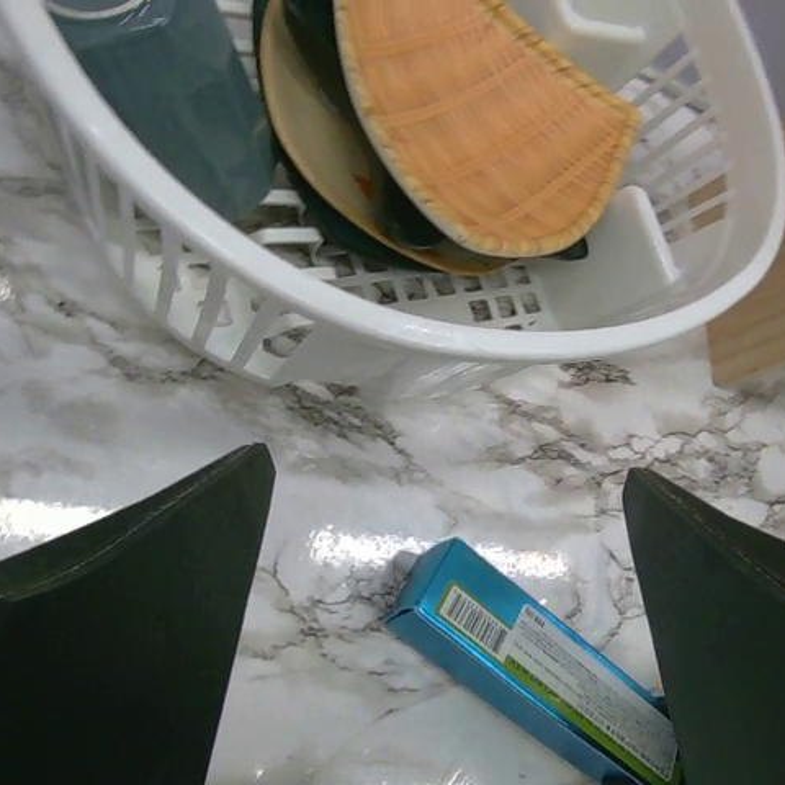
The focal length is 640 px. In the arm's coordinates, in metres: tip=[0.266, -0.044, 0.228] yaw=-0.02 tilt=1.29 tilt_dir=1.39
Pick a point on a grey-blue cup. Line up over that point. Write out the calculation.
Grey-blue cup: at (159, 58)
Going straight down, the gripper lands at: (252, 573)
Gap right in the image ≈ -0.082 m
Gap up in the image ≈ 0.164 m
Image right, in the arm's axes = (cos(yaw), sin(yaw)) = (cos(-0.02), sin(-0.02)) = (1.000, -0.020)
Image up, in the arm's axes = (-sin(yaw), cos(yaw)) = (0.020, 1.000)
Move = gap right · image right + gap up · image up = -0.082 · (1.000, -0.020) + 0.164 · (0.020, 1.000) = (-0.079, 0.166) m
New position = tip + move = (0.266, -0.044) + (-0.079, 0.166) = (0.187, 0.122) m
Length of the move = √((-0.079)² + 0.166²) = 0.184 m
Lined up already (within 0.02 m)? 0.184 ≥ 0.02, so no
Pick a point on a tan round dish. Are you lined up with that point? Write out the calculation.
Tan round dish: at (332, 156)
Going straight down, the gripper lands at: (252, 573)
Gap right in the image ≈ 0.003 m
Gap up in the image ≈ 0.212 m
Image right, in the arm's axes = (cos(yaw), sin(yaw)) = (cos(-0.02), sin(-0.02)) = (1.000, -0.020)
Image up, in the arm's axes = (-sin(yaw), cos(yaw)) = (0.020, 1.000)
Move = gap right · image right + gap up · image up = 0.003 · (1.000, -0.020) + 0.212 · (0.020, 1.000) = (0.007, 0.212) m
New position = tip + move = (0.266, -0.044) + (0.007, 0.212) = (0.273, 0.168) m
Length of the move = √(0.007² + 0.212²) = 0.212 m
Lined up (within 0.02 m)? 0.212 ≥ 0.02, so no
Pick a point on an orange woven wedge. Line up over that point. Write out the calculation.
Orange woven wedge: at (507, 146)
Going straight down, the gripper lands at: (252, 573)
Gap right in the image ≈ 0.109 m
Gap up in the image ≈ 0.258 m
Image right, in the arm's axes = (cos(yaw), sin(yaw)) = (cos(-0.02), sin(-0.02)) = (1.000, -0.020)
Image up, in the arm's axes = (-sin(yaw), cos(yaw)) = (0.020, 1.000)
Move = gap right · image right + gap up · image up = 0.109 · (1.000, -0.020) + 0.258 · (0.020, 1.000) = (0.114, 0.256) m
New position = tip + move = (0.266, -0.044) + (0.114, 0.256) = (0.380, 0.212) m
Length of the move = √(0.114² + 0.256²) = 0.280 m
Lined up already (within 0.02 m)? 0.280 ≥ 0.02, so no
